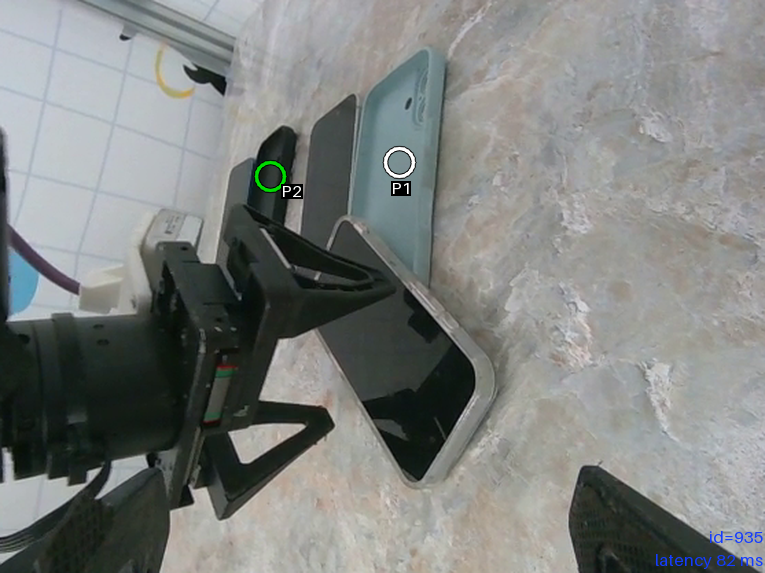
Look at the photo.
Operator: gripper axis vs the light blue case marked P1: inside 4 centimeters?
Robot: Yes
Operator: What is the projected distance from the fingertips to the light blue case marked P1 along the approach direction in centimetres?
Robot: 25.4
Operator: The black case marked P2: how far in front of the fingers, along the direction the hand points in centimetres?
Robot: 42.5
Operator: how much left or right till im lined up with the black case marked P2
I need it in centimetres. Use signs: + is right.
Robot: -9.0
